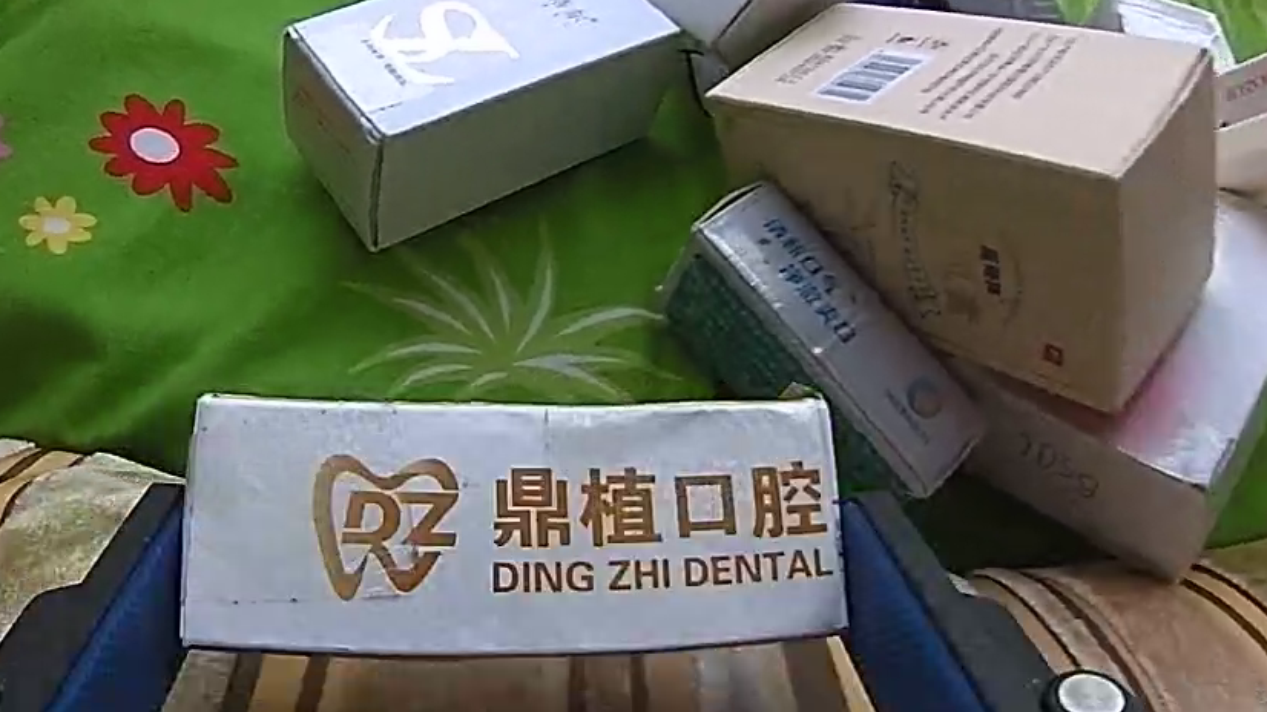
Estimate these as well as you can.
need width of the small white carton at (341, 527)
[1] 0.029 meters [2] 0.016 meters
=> 1
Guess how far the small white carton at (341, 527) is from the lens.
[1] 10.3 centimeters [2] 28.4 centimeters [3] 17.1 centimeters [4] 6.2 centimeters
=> 1
